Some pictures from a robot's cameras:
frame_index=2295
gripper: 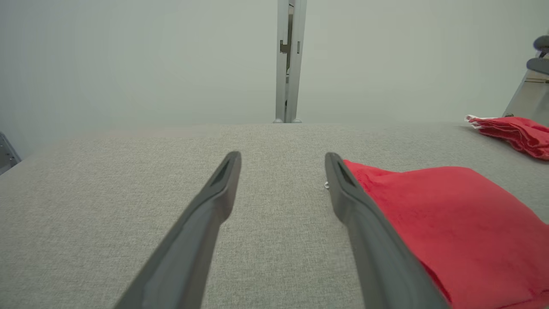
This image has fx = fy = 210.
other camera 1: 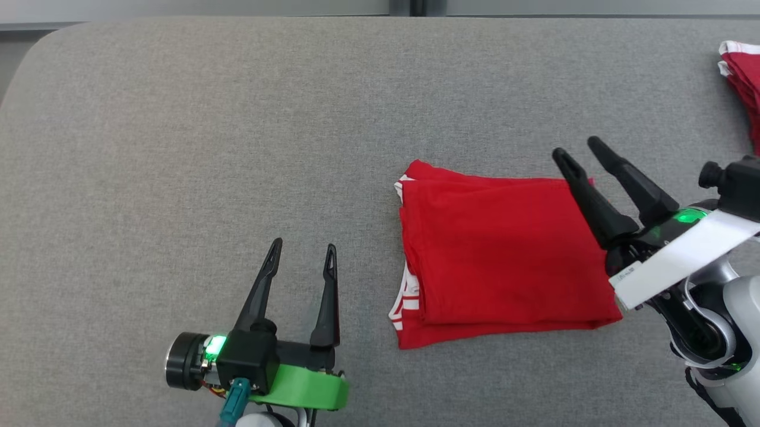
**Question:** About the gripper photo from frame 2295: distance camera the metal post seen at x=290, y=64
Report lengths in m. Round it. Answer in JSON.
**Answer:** {"result_m": 0.69}

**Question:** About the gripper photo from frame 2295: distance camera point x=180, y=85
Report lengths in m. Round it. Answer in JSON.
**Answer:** {"result_m": 0.69}

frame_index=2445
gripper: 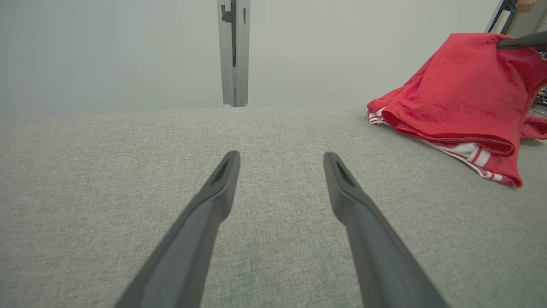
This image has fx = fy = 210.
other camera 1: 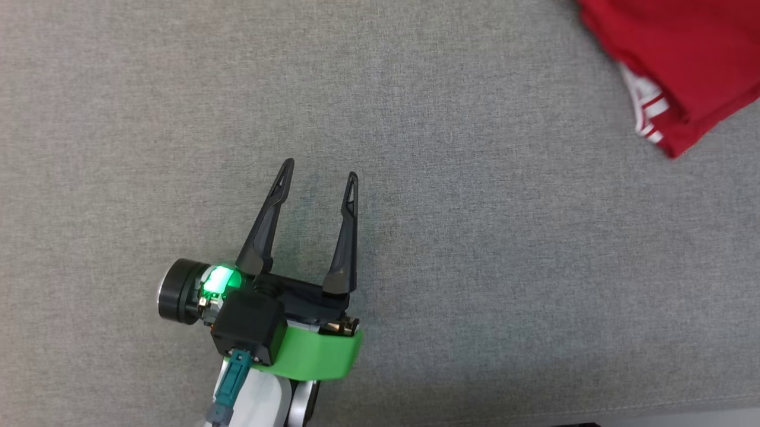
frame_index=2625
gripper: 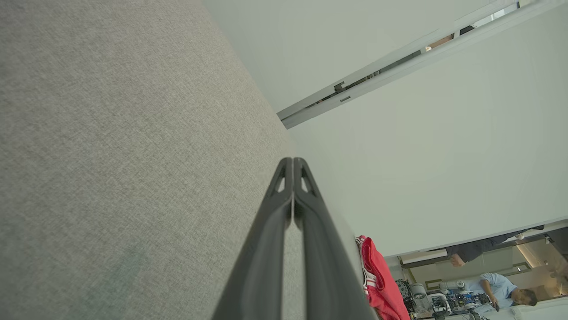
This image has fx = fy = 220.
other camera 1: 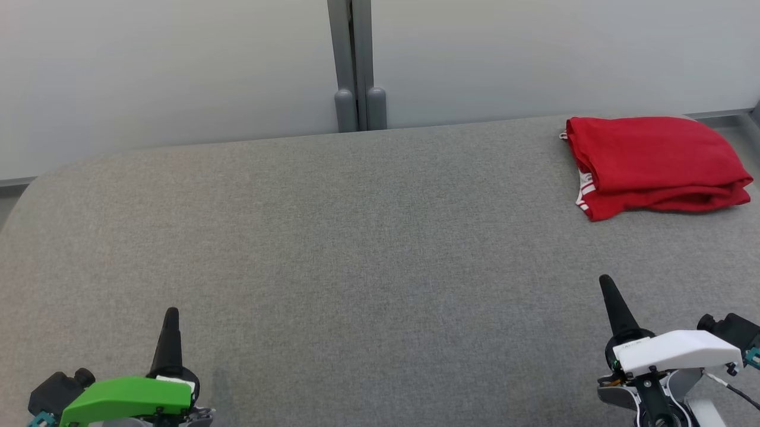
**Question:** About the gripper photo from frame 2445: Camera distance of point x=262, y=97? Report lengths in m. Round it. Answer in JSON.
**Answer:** {"result_m": 0.68}

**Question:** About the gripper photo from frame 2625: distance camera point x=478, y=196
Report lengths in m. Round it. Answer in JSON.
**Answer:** {"result_m": 0.87}

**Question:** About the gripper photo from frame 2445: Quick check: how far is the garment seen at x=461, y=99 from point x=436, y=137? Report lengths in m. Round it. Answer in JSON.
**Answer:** {"result_m": 0.06}

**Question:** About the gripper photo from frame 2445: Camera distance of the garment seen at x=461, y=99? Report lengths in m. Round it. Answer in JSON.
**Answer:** {"result_m": 0.27}

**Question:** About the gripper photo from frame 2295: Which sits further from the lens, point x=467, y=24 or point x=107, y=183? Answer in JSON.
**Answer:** {"result": "point x=467, y=24"}

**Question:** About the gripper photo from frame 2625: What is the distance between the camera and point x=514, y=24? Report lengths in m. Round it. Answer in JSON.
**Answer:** {"result_m": 0.55}

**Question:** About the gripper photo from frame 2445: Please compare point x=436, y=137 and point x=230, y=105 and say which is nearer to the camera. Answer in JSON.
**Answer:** {"result": "point x=436, y=137"}

